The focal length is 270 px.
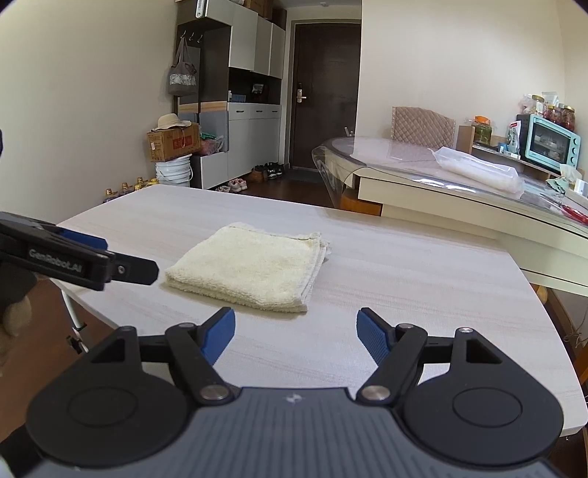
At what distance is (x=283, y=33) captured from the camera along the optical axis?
8.982 feet

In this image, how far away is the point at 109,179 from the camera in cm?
165.7

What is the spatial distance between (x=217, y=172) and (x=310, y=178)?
1.23m

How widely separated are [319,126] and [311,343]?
11.376 feet

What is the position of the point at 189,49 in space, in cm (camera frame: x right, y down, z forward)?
(-96.2, -175.2, 195.1)

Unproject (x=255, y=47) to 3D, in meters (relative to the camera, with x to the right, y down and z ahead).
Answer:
(-0.407, -2.017, 2.344)

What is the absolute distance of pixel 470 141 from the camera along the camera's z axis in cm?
122.3

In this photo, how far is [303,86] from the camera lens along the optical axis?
3186mm

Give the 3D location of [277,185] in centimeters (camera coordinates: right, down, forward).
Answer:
(-17.7, -58.1, 295.1)

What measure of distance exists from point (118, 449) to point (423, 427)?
6.0 cm

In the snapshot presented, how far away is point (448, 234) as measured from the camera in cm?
42.3

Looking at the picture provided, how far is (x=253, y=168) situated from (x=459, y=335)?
3.06m

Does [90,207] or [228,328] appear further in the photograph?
[90,207]

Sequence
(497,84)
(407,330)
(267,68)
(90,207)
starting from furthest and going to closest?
(267,68) > (90,207) > (497,84) > (407,330)

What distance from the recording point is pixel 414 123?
1.50 meters

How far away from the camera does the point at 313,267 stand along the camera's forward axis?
282 millimetres

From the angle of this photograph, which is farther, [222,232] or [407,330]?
[222,232]

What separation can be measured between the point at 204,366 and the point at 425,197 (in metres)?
0.45

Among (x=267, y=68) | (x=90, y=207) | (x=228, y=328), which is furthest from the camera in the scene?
(x=267, y=68)

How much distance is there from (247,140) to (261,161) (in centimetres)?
42.8

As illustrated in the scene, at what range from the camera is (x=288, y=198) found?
256.6cm

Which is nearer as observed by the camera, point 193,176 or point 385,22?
point 385,22

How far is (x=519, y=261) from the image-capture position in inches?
15.93
